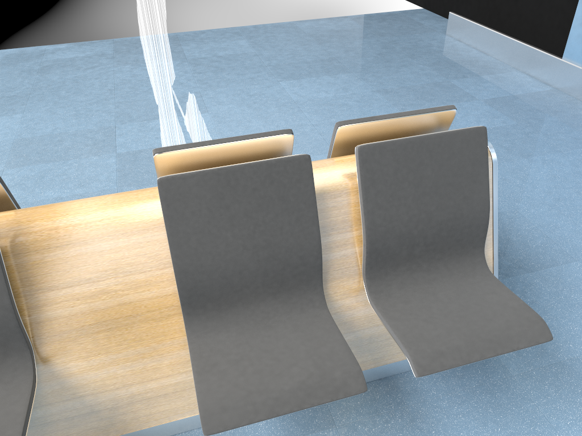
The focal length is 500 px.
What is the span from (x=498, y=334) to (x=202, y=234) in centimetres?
100

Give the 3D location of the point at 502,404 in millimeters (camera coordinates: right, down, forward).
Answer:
(785, 694, 1875)

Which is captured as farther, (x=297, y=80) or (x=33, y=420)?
(x=297, y=80)

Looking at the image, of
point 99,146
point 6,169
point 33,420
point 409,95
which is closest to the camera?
point 33,420

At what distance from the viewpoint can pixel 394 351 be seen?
6.46 feet

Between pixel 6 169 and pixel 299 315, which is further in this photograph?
pixel 6 169

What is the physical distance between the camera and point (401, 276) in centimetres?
185

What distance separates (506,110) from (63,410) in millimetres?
3756

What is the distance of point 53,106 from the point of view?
4321mm

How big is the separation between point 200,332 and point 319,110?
282 cm

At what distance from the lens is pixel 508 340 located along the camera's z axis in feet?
5.30

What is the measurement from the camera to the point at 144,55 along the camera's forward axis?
226 centimetres

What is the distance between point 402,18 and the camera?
21.3 feet

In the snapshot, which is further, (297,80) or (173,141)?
(297,80)

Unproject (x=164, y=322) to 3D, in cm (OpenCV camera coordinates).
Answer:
(-43, 35, 170)

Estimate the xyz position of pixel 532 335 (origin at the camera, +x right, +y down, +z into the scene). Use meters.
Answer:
(0.78, 0.38, 1.63)

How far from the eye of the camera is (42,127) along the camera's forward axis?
3973mm

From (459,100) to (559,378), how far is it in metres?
2.82

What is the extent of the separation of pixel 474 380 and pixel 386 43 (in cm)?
448

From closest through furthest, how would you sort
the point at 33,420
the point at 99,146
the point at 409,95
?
the point at 33,420 < the point at 99,146 < the point at 409,95

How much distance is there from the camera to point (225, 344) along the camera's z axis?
1645 mm

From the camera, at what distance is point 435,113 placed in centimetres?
190

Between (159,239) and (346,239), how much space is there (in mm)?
644
